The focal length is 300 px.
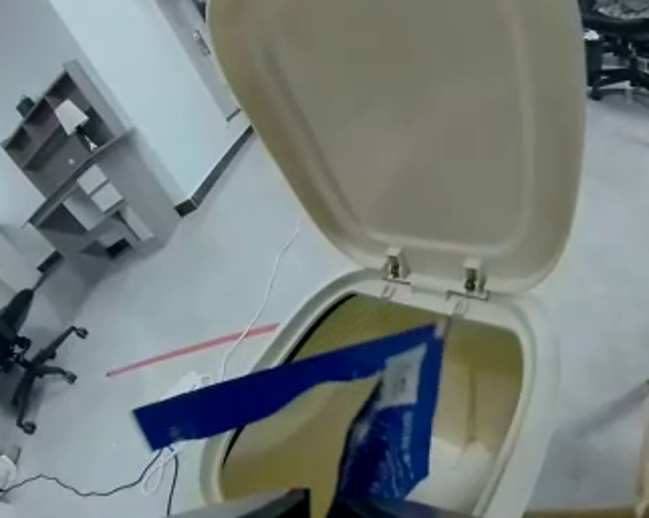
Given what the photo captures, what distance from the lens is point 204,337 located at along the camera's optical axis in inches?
37.90

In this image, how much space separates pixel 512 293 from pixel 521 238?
1.78 inches

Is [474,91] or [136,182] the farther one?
[136,182]

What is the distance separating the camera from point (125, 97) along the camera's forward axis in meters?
1.772

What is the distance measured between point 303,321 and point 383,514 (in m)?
0.202

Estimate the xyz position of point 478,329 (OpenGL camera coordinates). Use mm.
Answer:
(115, -48, -208)

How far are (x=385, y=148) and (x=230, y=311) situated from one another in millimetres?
941

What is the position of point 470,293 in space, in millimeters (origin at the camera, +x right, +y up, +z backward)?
(106, -21, -210)

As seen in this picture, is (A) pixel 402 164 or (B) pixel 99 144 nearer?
(A) pixel 402 164

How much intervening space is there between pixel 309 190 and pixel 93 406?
1.299 metres

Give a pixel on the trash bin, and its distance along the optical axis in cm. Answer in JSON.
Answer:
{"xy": [484, 140], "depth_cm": 13.5}

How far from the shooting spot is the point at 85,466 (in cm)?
71.2

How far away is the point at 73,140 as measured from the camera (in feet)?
5.658

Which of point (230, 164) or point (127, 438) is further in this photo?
point (230, 164)

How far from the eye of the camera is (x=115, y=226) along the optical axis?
182.4 centimetres

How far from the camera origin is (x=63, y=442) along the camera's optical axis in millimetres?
850

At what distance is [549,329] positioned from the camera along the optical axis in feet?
0.537

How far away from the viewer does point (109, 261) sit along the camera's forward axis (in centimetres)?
225.3

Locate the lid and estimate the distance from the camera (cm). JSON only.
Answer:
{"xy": [394, 81], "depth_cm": 13.8}
